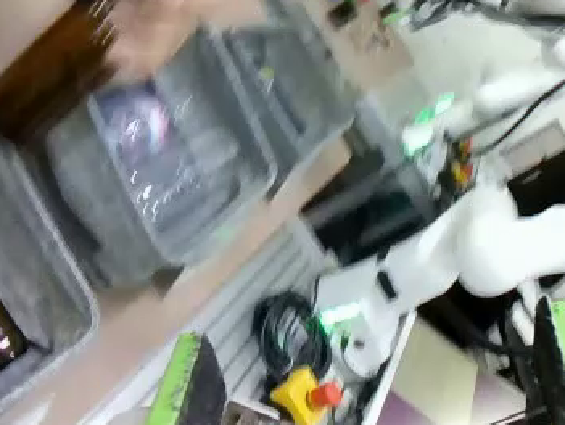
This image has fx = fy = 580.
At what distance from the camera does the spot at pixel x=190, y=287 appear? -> approximately 642 millimeters
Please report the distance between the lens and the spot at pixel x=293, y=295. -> approximately 983 millimeters
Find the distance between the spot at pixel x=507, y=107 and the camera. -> approximately 1957 millimeters
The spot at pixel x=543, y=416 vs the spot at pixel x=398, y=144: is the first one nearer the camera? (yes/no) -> yes
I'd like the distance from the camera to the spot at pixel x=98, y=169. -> approximately 477 millimeters
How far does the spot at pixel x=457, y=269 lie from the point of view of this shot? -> approximately 950 millimeters
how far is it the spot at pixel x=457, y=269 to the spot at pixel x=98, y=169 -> approximately 667 millimeters
